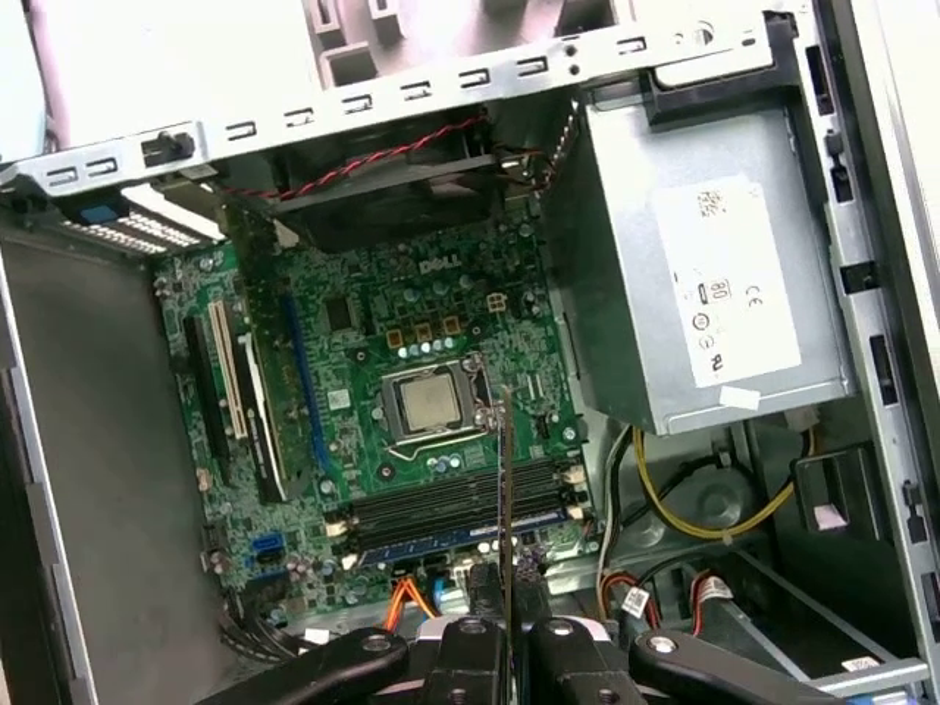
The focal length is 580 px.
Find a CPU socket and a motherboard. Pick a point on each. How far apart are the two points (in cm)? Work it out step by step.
CPU socket: at (432, 400), depth ≈ 36.3 cm
Motherboard: at (347, 381), depth ≈ 36.9 cm
Difference in the image plane ≈ 5.5 cm
Depth difference = 36.9 − 36.3 = 0.6 cm
Straight-line distance = √(difference in the image plane² + depth difference²) = √(5.5² + 0.6²) = 5.5 cm
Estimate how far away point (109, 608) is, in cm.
27.0
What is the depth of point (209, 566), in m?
0.357
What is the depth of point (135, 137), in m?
0.212
